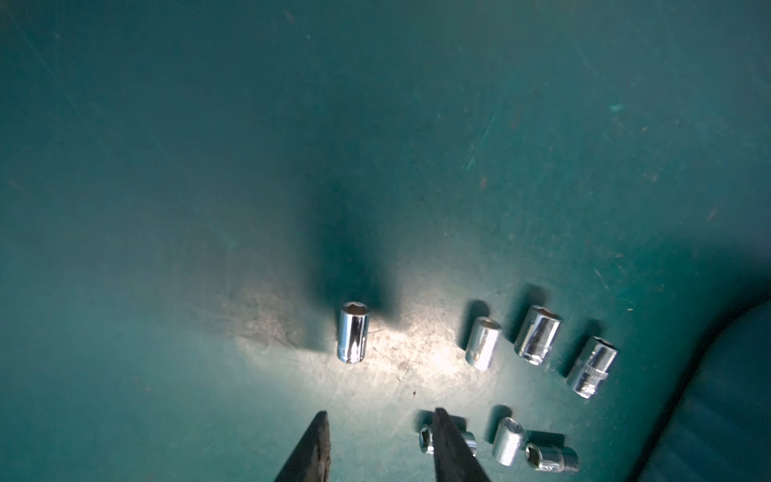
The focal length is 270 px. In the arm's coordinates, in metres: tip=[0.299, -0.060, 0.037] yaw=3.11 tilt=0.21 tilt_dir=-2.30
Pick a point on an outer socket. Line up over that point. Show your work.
Outer socket: pixel (354, 313)
Going straight down, the gripper lands at: (375, 356)
Error right in the picture ≈ -0.009 m
Error up in the picture ≈ 0.026 m
Picture right, in the arm's axes = (cos(yaw), sin(yaw)) = (cos(3.11), sin(3.11)) = (-1.000, 0.032)
Picture up, in the arm's axes = (-sin(yaw), cos(yaw)) = (-0.032, -1.000)
Move = error right × picture right + error up × picture up = -0.009 × (-1.000, 0.032) + 0.026 × (-0.032, -1.000) = (0.008, -0.026) m
Target = tip + move = (0.299, -0.060) + (0.008, -0.026) = (0.307, -0.086) m
Length of the move = √(0.008² + (-0.026)²) = 0.027 m
Lined up before moving (within 0.02 m)? 0.027 ≥ 0.02, so no
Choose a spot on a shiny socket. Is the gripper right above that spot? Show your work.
Shiny socket: pixel (587, 375)
Going straight down, the gripper lands at: (375, 356)
Error right in the picture ≈ 0.097 m
Error up in the picture ≈ -0.012 m
Picture right, in the arm's axes = (cos(yaw), sin(yaw)) = (cos(3.11), sin(3.11)) = (-1.000, 0.032)
Picture up, in the arm's axes = (-sin(yaw), cos(yaw)) = (-0.032, -1.000)
Move = error right × picture right + error up × picture up = 0.097 × (-1.000, 0.032) + (-0.012) × (-0.032, -1.000) = (-0.097, 0.015) m
Target = tip + move = (0.299, -0.060) + (-0.097, 0.015) = (0.202, -0.045) m
Length of the move = √((-0.097)² + 0.015²) = 0.098 m
Lined up (within 0.02 m)? 0.098 ≥ 0.02, so no
